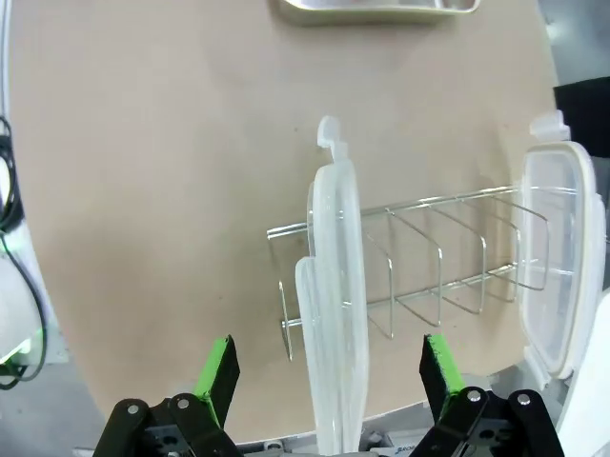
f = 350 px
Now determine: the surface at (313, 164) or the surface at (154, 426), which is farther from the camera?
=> surface at (313, 164)
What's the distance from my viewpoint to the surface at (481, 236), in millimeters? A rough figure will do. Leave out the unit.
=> 333
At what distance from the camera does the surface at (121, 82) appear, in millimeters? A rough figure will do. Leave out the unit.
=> 254
